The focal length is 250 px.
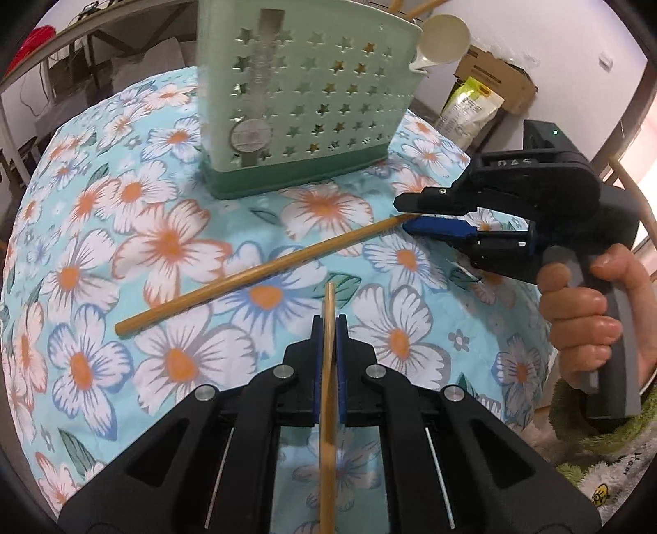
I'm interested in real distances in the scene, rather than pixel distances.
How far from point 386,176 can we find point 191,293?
0.182m

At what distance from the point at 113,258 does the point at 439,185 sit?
278 millimetres

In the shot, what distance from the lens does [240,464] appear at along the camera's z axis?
4.2 centimetres

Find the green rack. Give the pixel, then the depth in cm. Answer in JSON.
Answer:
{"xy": [304, 107], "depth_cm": 13.4}

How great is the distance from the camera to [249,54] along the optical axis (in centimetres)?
8.8

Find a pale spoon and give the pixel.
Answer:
(439, 45)

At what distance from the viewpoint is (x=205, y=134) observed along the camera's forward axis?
0.454ft

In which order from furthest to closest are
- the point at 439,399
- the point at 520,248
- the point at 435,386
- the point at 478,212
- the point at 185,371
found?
the point at 478,212
the point at 520,248
the point at 435,386
the point at 185,371
the point at 439,399

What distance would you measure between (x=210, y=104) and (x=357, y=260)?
13.0 centimetres

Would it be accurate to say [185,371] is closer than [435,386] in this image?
Yes

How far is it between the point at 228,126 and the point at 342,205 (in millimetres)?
94

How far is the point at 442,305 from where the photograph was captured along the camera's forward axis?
15.4cm

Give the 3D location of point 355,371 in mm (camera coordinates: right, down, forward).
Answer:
(9, 39, 84)

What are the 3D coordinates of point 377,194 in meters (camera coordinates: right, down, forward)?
(0.039, -0.054, 0.196)

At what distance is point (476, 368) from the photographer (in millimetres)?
134

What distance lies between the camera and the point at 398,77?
14.5 centimetres

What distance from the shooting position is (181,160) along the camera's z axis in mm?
164

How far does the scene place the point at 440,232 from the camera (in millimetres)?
175

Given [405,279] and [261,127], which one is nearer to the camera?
[261,127]

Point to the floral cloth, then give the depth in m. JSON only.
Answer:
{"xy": [173, 247], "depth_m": 0.127}
